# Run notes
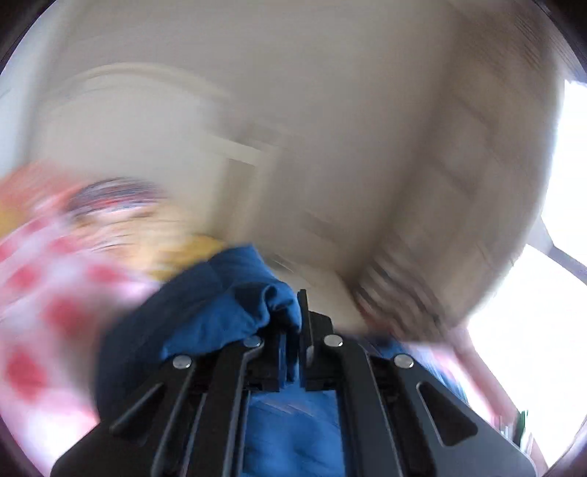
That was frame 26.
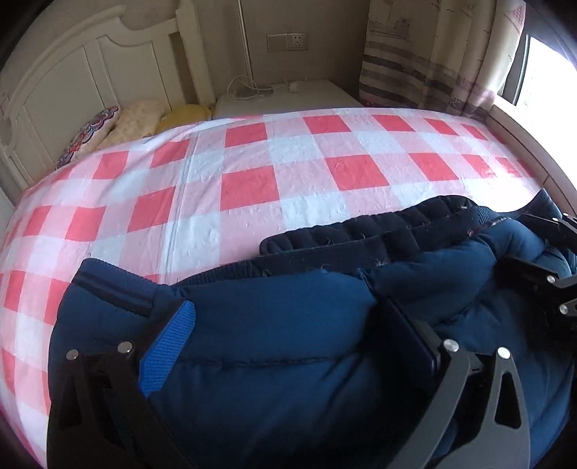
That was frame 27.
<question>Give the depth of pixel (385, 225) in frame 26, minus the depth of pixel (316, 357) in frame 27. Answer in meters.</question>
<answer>0.992</answer>
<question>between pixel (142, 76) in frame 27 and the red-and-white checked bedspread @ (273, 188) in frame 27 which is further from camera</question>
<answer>pixel (142, 76) in frame 27</answer>
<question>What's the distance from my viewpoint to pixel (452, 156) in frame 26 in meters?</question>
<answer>0.725</answer>
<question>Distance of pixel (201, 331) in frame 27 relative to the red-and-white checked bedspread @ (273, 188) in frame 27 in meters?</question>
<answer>0.150</answer>
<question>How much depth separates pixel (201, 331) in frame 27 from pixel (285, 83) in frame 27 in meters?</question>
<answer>0.704</answer>
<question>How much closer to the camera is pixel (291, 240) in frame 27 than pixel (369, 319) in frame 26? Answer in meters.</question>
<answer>0.700</answer>
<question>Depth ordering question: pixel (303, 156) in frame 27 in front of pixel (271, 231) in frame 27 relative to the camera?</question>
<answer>No.</answer>
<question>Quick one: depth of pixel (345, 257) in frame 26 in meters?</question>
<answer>1.131</answer>
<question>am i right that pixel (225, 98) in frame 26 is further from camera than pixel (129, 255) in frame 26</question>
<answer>Yes.</answer>
